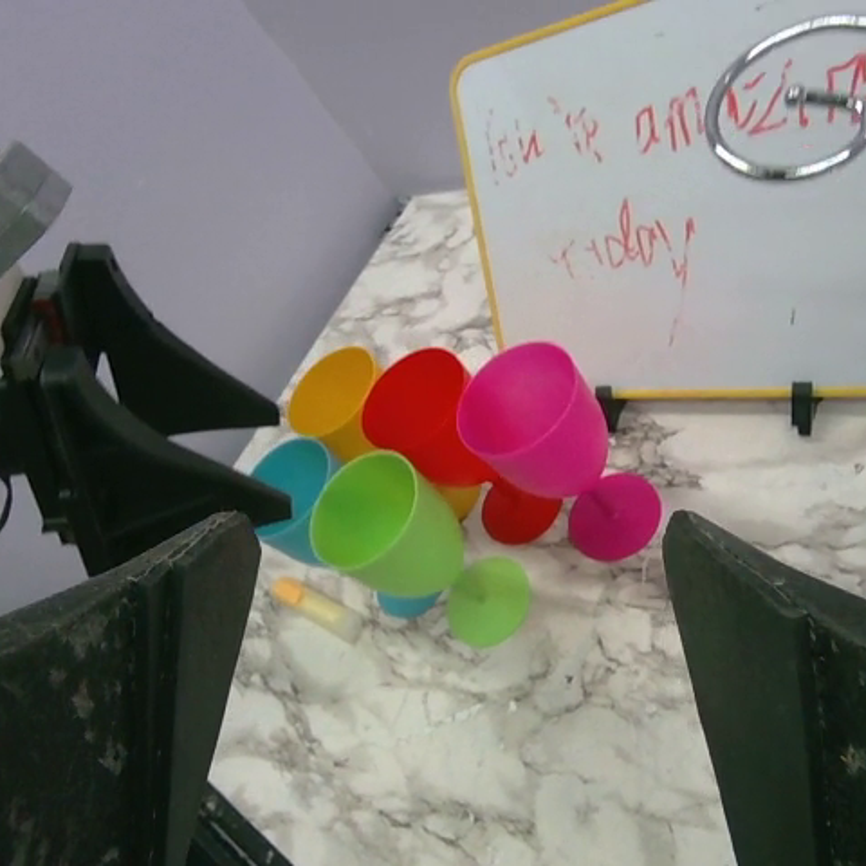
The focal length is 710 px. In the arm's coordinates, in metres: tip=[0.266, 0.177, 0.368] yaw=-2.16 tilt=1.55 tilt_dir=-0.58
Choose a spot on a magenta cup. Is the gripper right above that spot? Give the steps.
Magenta cup: at (533, 419)
Where the gripper would land: (776, 823)
Offset right in the picture ~ -0.080 m
Offset up in the picture ~ 0.240 m
Picture right, in the arm's axes = (cos(yaw), sin(yaw)) = (cos(-2.16), sin(-2.16)) = (-0.556, -0.831)
Picture up, in the arm's axes = (-sin(yaw), cos(yaw)) = (0.831, -0.556)
Move = offset right * picture right + offset up * picture up = -0.080 * (-0.556, -0.831) + 0.240 * (0.831, -0.556) = (0.244, -0.067) m
Target = tip + move = (0.266, 0.177) + (0.244, -0.067) = (0.510, 0.110) m
Length of the move = sqrt(0.244**2 + (-0.067)**2) = 0.253 m
Lined up (within 0.02 m)? 0.253 >= 0.02, so no
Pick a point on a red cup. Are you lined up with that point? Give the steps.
Red cup: at (412, 405)
Where the gripper would land: (776, 823)
Offset right in the picture ~ -0.166 m
Offset up in the picture ~ 0.273 m
Picture right, in the arm's axes = (cos(yaw), sin(yaw)) = (cos(-2.16), sin(-2.16)) = (-0.556, -0.831)
Picture up, in the arm's axes = (-sin(yaw), cos(yaw)) = (0.831, -0.556)
Move = offset right * picture right + offset up * picture up = -0.166 * (-0.556, -0.831) + 0.273 * (0.831, -0.556) = (0.319, -0.014) m
Target = tip + move = (0.266, 0.177) + (0.319, -0.014) = (0.585, 0.163) m
Length of the move = sqrt(0.319**2 + (-0.014)**2) = 0.319 m
Lined up (within 0.02 m)? 0.319 >= 0.02, so no
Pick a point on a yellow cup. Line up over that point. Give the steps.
Yellow cup: at (327, 401)
Where the gripper would land: (776, 823)
Offset right in the picture ~ -0.246 m
Offset up in the picture ~ 0.306 m
Picture right, in the arm's axes = (cos(yaw), sin(yaw)) = (cos(-2.16), sin(-2.16)) = (-0.556, -0.831)
Picture up, in the arm's axes = (-sin(yaw), cos(yaw)) = (0.831, -0.556)
Move = offset right * picture right + offset up * picture up = -0.246 * (-0.556, -0.831) + 0.306 * (0.831, -0.556) = (0.391, 0.034) m
Target = tip + move = (0.266, 0.177) + (0.391, 0.034) = (0.657, 0.211) m
Length of the move = sqrt(0.391**2 + 0.034**2) = 0.392 m
Lined up before the move (within 0.02 m)? 0.392 >= 0.02, so no
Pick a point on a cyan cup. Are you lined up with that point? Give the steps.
Cyan cup: at (300, 468)
Where the gripper would land: (776, 823)
Offset right in the picture ~ -0.261 m
Offset up in the picture ~ 0.245 m
Picture right, in the arm's axes = (cos(yaw), sin(yaw)) = (cos(-2.16), sin(-2.16)) = (-0.556, -0.831)
Picture up, in the arm's axes = (-sin(yaw), cos(yaw)) = (0.831, -0.556)
Move = offset right * picture right + offset up * picture up = -0.261 * (-0.556, -0.831) + 0.245 * (0.831, -0.556) = (0.349, 0.081) m
Target = tip + move = (0.266, 0.177) + (0.349, 0.081) = (0.615, 0.258) m
Length of the move = sqrt(0.349**2 + 0.081**2) = 0.358 m
Lined up (within 0.02 m)? 0.358 >= 0.02, so no
